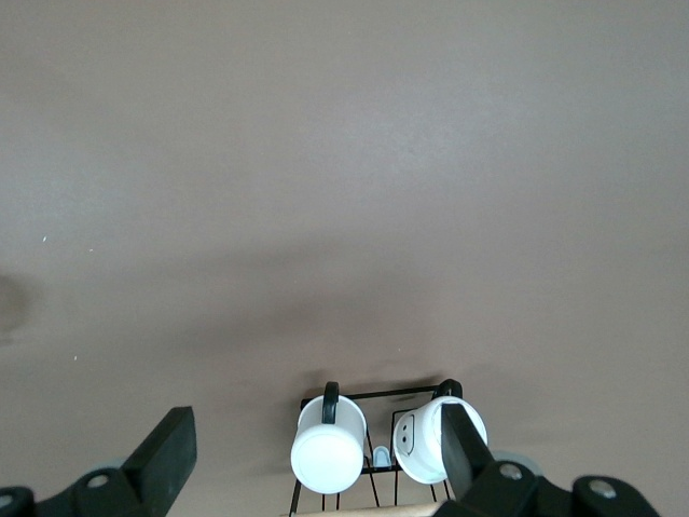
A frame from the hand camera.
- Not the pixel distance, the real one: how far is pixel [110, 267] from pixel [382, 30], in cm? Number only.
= 50.6
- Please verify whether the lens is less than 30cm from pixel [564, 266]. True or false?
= False
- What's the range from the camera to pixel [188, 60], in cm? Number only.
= 55.5
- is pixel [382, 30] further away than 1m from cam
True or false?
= False
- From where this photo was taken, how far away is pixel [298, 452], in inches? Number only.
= 19.3
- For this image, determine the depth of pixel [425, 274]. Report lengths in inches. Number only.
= 23.6
